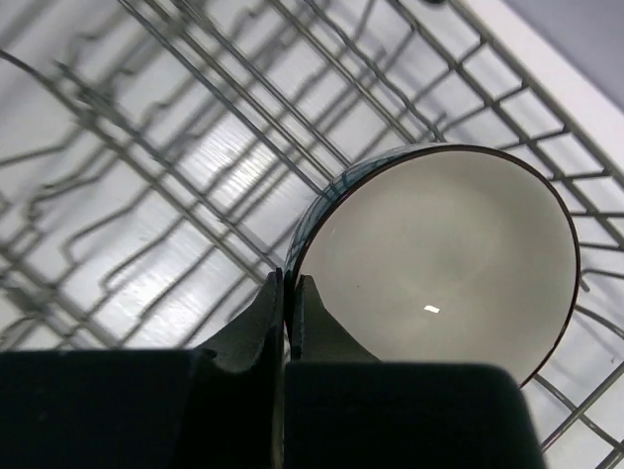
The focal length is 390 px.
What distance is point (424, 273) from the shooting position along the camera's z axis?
0.571 ft

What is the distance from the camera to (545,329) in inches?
6.07

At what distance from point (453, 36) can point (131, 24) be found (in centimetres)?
21.4

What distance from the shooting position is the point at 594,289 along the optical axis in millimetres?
287

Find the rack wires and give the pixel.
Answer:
[193,144]

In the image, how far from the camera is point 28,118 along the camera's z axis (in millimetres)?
247

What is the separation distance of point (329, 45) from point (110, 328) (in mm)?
241

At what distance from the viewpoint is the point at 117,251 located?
257 mm

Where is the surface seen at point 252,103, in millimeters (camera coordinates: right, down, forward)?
(-39, -87, 257)

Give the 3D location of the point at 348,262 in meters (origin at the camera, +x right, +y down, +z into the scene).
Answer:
(0.016, 0.012, 0.168)

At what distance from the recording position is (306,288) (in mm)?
126

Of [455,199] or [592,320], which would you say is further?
[592,320]

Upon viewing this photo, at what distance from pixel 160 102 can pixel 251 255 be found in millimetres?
117

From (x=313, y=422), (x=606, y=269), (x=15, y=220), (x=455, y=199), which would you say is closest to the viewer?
(x=313, y=422)

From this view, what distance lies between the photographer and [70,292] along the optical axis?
0.837 feet

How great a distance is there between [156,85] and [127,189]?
2.79 inches

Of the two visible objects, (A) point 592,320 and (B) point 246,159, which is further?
(A) point 592,320

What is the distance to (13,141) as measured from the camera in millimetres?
247
